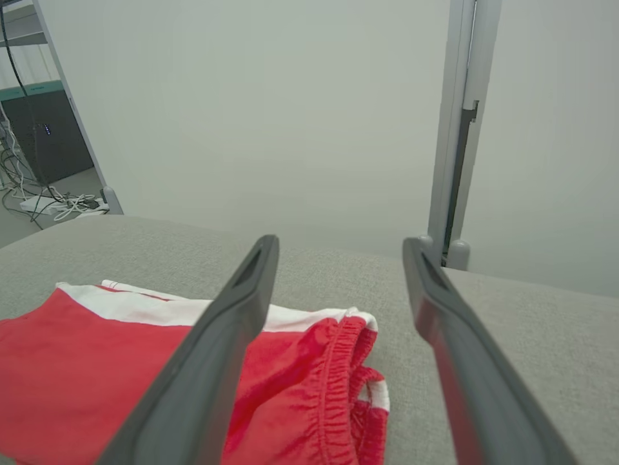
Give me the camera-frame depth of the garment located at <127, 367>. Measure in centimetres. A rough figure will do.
Seen from the camera, the garment located at <127, 367> lies at a depth of 22 centimetres.

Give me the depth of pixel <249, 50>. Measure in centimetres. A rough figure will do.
Seen from the camera, pixel <249, 50> lies at a depth of 59 centimetres.

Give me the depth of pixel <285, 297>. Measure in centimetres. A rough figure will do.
Seen from the camera, pixel <285, 297> lies at a depth of 30 centimetres.

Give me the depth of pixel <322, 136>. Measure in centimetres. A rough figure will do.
Seen from the camera, pixel <322, 136> lies at a depth of 60 centimetres.

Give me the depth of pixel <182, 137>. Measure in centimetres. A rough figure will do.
Seen from the camera, pixel <182, 137> lies at a depth of 77 centimetres.

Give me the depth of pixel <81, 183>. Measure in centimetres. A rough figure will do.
Seen from the camera, pixel <81, 183> lies at a depth of 175 centimetres.

